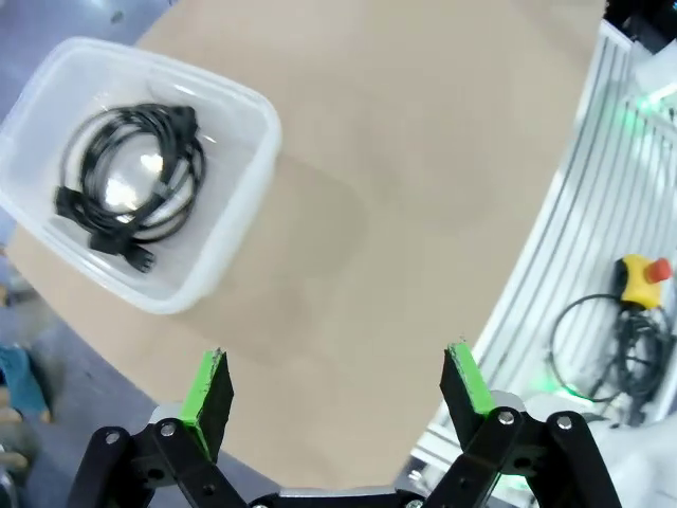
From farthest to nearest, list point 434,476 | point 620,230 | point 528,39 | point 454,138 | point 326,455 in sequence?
point 620,230, point 434,476, point 528,39, point 454,138, point 326,455

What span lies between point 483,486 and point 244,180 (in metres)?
0.28

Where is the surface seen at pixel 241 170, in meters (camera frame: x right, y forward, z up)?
(-0.106, 0.411, 0.100)

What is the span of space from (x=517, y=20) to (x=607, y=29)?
1.527 feet

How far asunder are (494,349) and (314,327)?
30.6cm

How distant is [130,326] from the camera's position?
394 millimetres

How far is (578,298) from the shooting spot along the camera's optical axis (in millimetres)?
551

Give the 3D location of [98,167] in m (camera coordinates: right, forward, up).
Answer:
(-0.287, 0.391, 0.112)

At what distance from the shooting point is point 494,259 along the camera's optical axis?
410 mm

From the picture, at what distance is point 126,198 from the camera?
1.330 feet

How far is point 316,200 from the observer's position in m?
0.42

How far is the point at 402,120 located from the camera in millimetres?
434

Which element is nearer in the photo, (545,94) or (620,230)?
(545,94)

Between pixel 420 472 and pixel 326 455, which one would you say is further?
pixel 420 472

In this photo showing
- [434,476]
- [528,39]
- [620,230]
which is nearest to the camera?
[528,39]

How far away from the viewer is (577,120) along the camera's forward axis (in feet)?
1.98

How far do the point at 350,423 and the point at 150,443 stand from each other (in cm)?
32.5

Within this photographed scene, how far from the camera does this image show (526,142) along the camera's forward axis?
0.43 metres

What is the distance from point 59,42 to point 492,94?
7.427ft

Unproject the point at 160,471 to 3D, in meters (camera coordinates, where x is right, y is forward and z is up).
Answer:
(-0.050, 0.089, -0.060)

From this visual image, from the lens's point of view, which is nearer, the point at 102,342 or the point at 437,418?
the point at 102,342

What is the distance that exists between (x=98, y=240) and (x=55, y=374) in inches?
53.40

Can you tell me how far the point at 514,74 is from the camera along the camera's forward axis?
450mm
